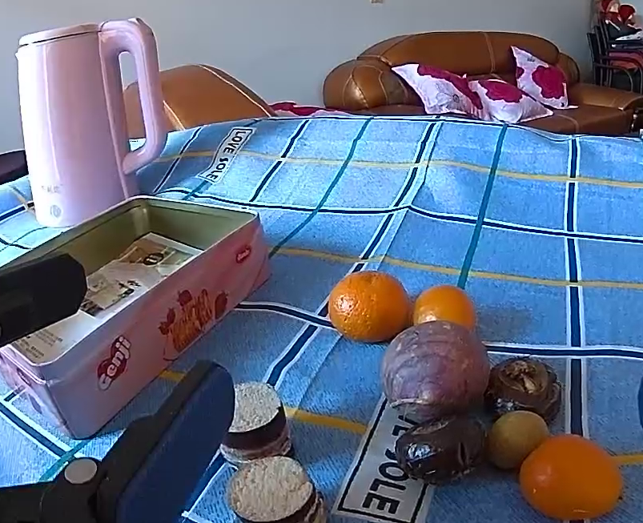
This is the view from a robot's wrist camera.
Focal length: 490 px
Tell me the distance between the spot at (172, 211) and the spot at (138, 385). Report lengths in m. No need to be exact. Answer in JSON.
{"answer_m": 0.2}
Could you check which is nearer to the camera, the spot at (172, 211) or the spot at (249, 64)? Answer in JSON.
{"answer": "spot at (172, 211)"}
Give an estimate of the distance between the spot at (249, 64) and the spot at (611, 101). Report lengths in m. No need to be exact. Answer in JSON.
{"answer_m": 2.4}
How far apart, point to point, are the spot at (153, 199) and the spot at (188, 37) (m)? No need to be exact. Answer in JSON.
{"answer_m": 2.2}
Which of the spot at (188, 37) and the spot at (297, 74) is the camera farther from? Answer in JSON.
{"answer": "spot at (297, 74)"}
